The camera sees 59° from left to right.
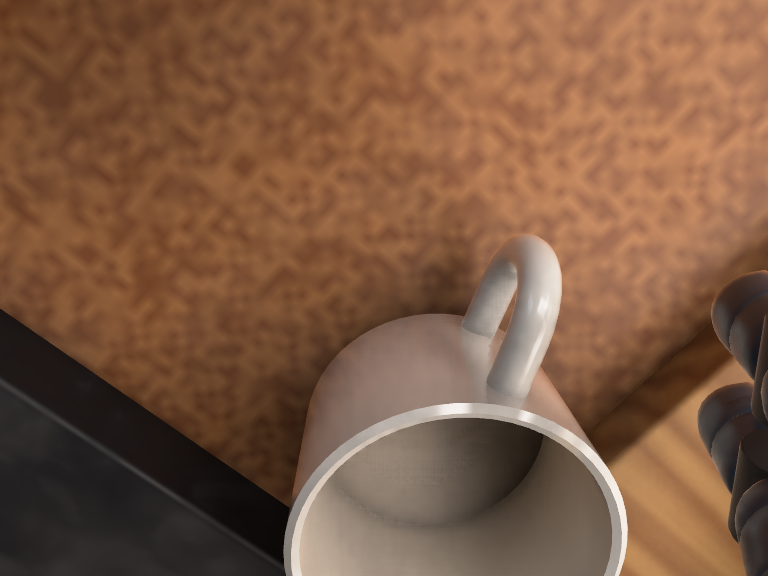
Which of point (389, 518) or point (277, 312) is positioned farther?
point (389, 518)

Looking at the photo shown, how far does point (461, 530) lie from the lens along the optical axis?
240 mm

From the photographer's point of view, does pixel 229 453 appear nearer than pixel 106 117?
No

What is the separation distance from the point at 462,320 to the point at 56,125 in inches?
5.32

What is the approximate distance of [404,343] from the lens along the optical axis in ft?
0.652

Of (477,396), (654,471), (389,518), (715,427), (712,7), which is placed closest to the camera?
(715,427)

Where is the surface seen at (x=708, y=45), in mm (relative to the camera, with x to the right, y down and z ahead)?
(95, -71, 197)

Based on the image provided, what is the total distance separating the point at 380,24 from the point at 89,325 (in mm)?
132

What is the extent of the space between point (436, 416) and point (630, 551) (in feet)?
0.391

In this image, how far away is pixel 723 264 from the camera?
221 millimetres

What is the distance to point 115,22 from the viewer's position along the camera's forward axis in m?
0.188

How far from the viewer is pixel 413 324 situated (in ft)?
0.692

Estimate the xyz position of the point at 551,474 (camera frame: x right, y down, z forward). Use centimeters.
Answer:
(5.5, 6.2, 22.3)

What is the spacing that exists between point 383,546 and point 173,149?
0.146 meters

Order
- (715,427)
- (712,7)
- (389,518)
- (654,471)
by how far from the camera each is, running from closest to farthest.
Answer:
(715,427) < (712,7) < (654,471) < (389,518)

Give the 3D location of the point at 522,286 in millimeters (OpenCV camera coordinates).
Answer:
(34, 0, 166)

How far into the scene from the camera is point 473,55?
19.6cm

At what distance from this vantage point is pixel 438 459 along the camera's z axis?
0.773 ft

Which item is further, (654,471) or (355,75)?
(654,471)

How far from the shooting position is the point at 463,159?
20.6 centimetres

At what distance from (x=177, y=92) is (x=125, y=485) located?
119 millimetres

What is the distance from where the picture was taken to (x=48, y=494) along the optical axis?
0.675ft

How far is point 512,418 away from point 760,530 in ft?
0.226
